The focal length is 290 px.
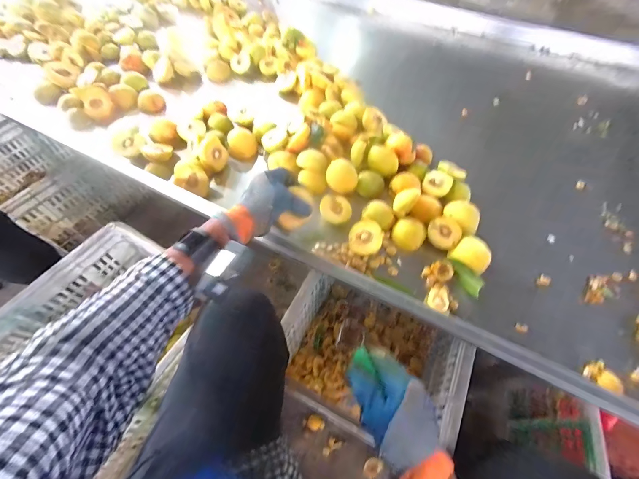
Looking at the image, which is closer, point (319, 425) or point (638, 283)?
point (638, 283)

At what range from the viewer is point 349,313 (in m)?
0.836

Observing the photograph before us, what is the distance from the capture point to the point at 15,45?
810 millimetres

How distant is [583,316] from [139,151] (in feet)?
2.812

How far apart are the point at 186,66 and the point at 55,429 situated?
0.820m

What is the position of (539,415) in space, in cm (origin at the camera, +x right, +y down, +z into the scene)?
(48.1, 38.5, 63.5)

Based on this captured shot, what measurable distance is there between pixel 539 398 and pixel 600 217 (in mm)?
409

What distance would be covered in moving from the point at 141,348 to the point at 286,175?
285 mm

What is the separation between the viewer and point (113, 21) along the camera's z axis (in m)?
0.863

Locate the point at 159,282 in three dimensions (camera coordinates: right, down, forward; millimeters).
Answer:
(-168, 45, 304)

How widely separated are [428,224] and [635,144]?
581 mm

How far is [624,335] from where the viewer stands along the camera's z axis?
45.2cm

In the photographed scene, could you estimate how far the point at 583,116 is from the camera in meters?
0.721

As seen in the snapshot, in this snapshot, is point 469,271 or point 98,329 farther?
point 469,271

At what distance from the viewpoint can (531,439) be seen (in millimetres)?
633

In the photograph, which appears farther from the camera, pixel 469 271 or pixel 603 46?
pixel 603 46

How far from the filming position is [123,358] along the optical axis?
0.279 m

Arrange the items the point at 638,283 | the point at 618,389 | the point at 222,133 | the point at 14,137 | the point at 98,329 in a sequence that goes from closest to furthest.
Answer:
the point at 98,329 < the point at 618,389 < the point at 638,283 < the point at 222,133 < the point at 14,137

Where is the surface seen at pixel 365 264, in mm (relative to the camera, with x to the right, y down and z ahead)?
(77, 42, 487)

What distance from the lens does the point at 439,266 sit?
0.483 m

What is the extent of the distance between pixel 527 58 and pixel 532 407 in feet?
3.173

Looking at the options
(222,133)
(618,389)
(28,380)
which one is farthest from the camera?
(222,133)

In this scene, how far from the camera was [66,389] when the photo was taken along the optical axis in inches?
8.47
